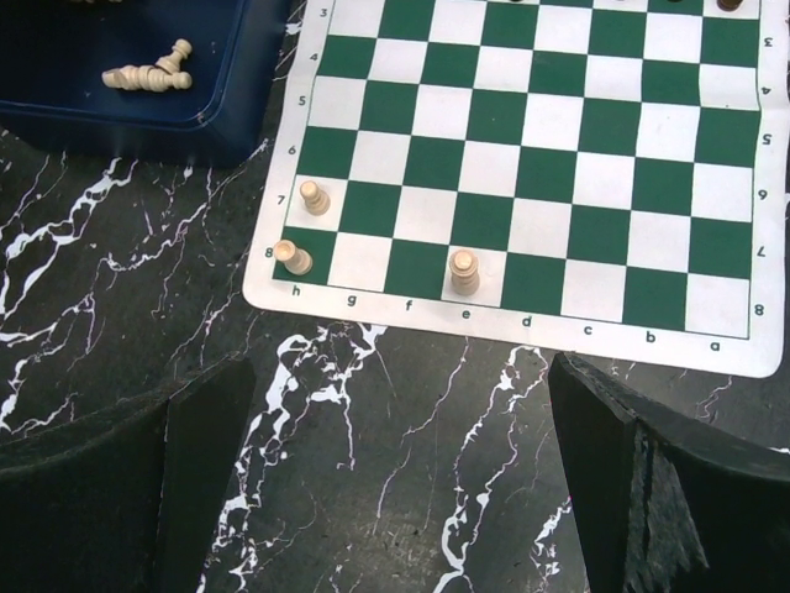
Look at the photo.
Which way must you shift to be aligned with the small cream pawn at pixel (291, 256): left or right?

Left, as far as I can tell.

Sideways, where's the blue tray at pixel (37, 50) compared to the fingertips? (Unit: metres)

It's 0.278 m left.

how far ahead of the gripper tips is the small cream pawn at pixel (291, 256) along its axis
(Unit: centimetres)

Approximately 14.4 cm.

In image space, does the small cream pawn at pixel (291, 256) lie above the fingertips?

Yes.

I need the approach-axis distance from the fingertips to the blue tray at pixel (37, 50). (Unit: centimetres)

Approx. 32.0 cm.

